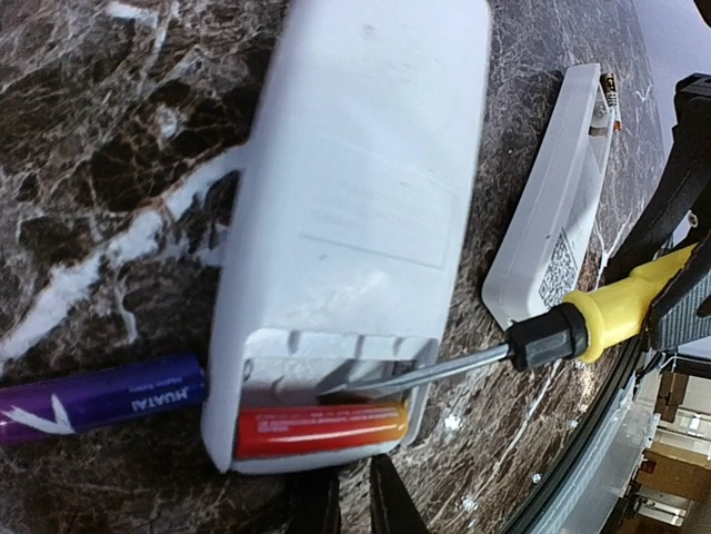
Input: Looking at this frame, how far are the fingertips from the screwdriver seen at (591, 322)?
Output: 2.8 inches
